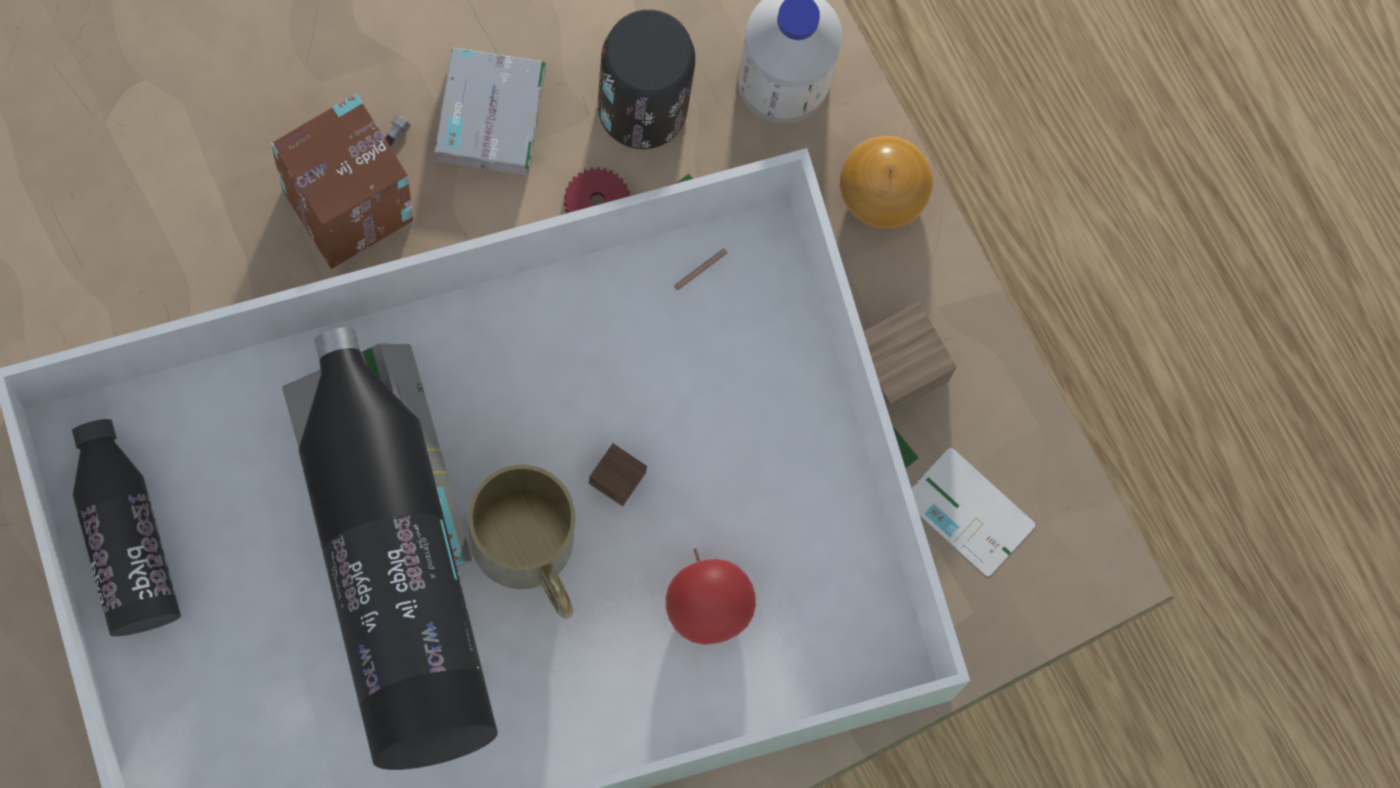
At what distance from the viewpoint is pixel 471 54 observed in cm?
287.6

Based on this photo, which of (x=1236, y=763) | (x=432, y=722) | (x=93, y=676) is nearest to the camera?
(x=432, y=722)

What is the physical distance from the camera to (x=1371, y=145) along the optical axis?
361.5 centimetres

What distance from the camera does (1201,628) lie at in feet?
11.543

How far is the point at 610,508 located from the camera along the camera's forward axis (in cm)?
283.9

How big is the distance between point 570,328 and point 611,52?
0.227 meters

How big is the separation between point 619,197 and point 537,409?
6.72 inches

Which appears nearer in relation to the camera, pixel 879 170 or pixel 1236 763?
pixel 879 170

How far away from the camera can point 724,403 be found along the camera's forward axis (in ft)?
9.378

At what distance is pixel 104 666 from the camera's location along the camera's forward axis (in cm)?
280.0

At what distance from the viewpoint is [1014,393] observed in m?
2.873

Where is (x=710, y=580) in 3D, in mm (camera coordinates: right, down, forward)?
(8, 134, 2768)

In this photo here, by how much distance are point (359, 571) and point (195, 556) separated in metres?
0.215

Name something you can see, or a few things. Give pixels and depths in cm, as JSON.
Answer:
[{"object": "bottle", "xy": [391, 568], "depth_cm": 264.5}, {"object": "box", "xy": [490, 111], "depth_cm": 286.8}]

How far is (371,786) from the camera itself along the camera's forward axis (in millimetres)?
2792

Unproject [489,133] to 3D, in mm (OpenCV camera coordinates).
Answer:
(-156, -193, 2865)

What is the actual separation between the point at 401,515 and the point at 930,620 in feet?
1.295

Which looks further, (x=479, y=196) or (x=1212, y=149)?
(x=1212, y=149)
